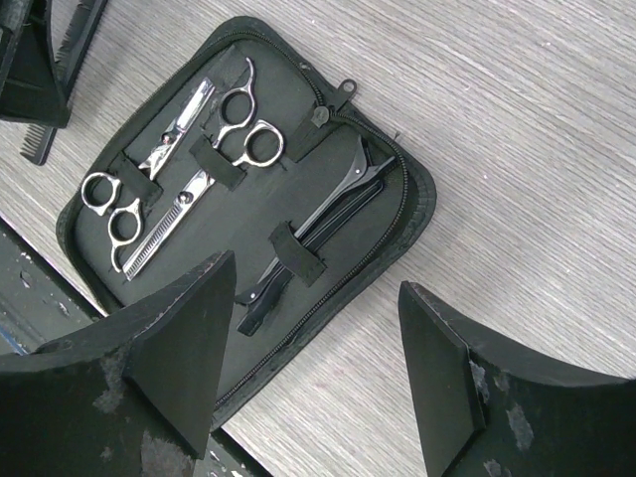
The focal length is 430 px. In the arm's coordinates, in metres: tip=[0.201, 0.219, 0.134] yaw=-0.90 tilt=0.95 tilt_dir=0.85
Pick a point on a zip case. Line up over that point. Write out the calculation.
Zip case: at (315, 201)
Where the gripper would land: (351, 277)
Offset right in the image ≈ -0.026 m
Offset up in the image ≈ 0.045 m
Image right, in the arm's axes = (cos(yaw), sin(yaw)) = (cos(-0.90), sin(-0.90)) = (0.622, -0.783)
Image up, in the arm's axes = (-sin(yaw), cos(yaw)) = (0.783, 0.622)
Move = offset right · image right + offset up · image up = -0.026 · (0.622, -0.783) + 0.045 · (0.783, 0.622) = (0.019, 0.048) m
Goal = tip + move = (0.201, 0.219) + (0.019, 0.048) = (0.220, 0.267) m
Length of the move = √(0.019² + 0.048²) = 0.052 m
Already lined up (within 0.02 m)? 0.052 ≥ 0.02, so no
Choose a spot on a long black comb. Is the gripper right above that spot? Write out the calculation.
Long black comb: at (83, 22)
Where the gripper would land: (351, 277)
Offset right in the image ≈ -0.205 m
Offset up in the image ≈ 0.183 m
Image right, in the arm's axes = (cos(yaw), sin(yaw)) = (cos(-0.90), sin(-0.90)) = (0.622, -0.783)
Image up, in the arm's axes = (-sin(yaw), cos(yaw)) = (0.783, 0.622)
Move = offset right · image right + offset up · image up = -0.205 · (0.622, -0.783) + 0.183 · (0.783, 0.622) = (0.016, 0.274) m
Goal = tip + move = (0.201, 0.219) + (0.016, 0.274) = (0.217, 0.493) m
Length of the move = √(0.016² + 0.274²) = 0.274 m
Lined up (within 0.02 m)? 0.274 ≥ 0.02, so no
